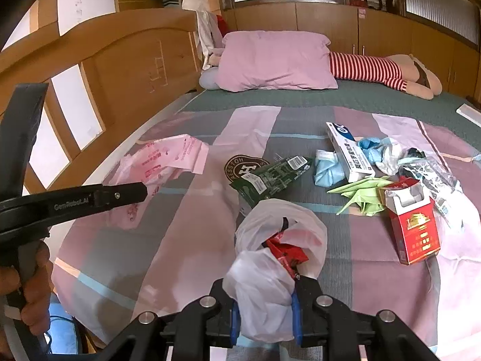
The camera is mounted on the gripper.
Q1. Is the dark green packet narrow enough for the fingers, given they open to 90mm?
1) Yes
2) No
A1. 1) Yes

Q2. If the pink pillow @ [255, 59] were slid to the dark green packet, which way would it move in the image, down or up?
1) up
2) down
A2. 2) down

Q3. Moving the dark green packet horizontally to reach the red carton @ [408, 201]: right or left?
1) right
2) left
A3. 1) right

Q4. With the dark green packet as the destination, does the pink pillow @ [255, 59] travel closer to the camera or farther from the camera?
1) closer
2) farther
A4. 1) closer

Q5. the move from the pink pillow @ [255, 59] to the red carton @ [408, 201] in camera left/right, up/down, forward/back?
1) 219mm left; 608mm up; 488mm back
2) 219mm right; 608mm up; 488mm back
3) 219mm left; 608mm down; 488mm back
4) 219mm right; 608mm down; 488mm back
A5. 4) 219mm right; 608mm down; 488mm back

